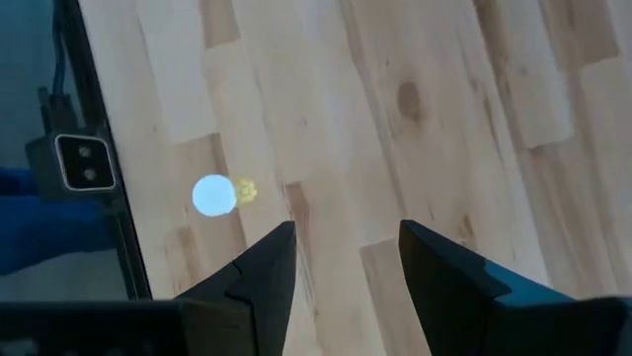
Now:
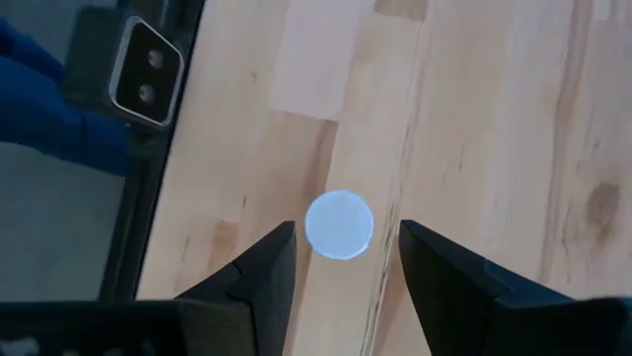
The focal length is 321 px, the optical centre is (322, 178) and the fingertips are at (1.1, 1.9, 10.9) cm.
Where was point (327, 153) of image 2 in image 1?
[221, 155]
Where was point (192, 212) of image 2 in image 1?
[159, 232]
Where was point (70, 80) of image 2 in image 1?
[42, 189]
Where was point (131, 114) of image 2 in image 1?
[87, 190]
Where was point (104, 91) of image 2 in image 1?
[62, 186]
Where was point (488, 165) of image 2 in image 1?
[322, 112]
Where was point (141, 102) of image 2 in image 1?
[89, 180]
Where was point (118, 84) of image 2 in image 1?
[67, 177]
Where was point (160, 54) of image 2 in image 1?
[87, 148]
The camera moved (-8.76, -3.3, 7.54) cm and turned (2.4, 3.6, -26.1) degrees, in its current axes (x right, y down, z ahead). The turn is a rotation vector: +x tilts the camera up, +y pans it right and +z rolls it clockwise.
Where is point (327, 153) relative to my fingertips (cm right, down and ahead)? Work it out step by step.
Same point in image 1: (221, 155)
Lens distortion: small
Without the rotation = (221, 155) rotated by (-2.4, -3.6, 26.1) degrees = (218, 120)
Parallax in x = 218 - 327 = -109 px
Pixels from centre = 218 - 322 = -104 px
Depth = (focal length × move right - pixels from centre × move ahead) / parallax = (321 × (-8.76) - (-104) × 7.54) / (-109) = (-2811.96 - (-784.16)) / (-109) = -2027.8 / (-109) = 18.6 cm
Right of the camera = (x - centre x) × depth / focal length = (327 - 322) × 18.6 / 321 = 0.3 cm
Down from the camera = (y - centre y) × depth / focal length = (153 - 178) × 18.6 / 321 = -1.4 cm
From the fingertips = (right, down, depth) - fingertips = (0.3, -1.4, 18.6) - (1.1, 1.9, 10.9) = (-0.8, -3.3, 7.7) cm
Would the fingertips close on that exact spot? no
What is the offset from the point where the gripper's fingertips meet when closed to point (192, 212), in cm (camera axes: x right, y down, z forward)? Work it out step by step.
Same point in image 1: (159, 232)
Lens distortion: small
Without the rotation = (159, 232) rotated by (-2.4, -3.6, 26.1) degrees = (122, 162)
Parallax in x = 122 - 192 = -70 px
Pixels from centre = 122 - 322 = -200 px
Depth = (focal length × move right - pixels from centre × move ahead) / parallax = (321 × (-8.76) - (-200) × 7.54) / (-70) = (-2811.96 - (-1508)) / (-70) = -1303.96 / (-70) = 18.6 cm
Right of the camera = (x - centre x) × depth / focal length = (192 - 322) × 18.6 / 321 = -7.5 cm
Down from the camera = (y - centre y) × depth / focal length = (212 - 178) × 18.6 / 321 = 2.0 cm
From the fingertips = (right, down, depth) - fingertips = (-7.5, 2.0, 18.6) - (1.1, 1.9, 10.9) = (-8.6, 0.1, 7.7) cm
Would the fingertips close on that exact spot? no
